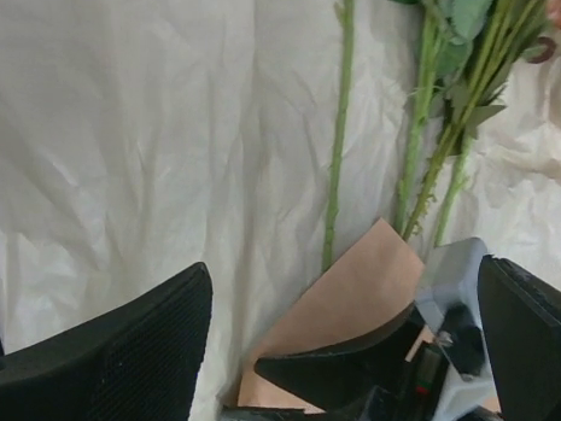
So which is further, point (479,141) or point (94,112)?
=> Point (479,141)
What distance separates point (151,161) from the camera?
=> Approximately 29.2 centimeters
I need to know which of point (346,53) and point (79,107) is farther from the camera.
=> Point (346,53)
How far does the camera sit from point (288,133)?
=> Approximately 31.7 centimeters
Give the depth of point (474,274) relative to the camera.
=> Approximately 19.5 centimeters
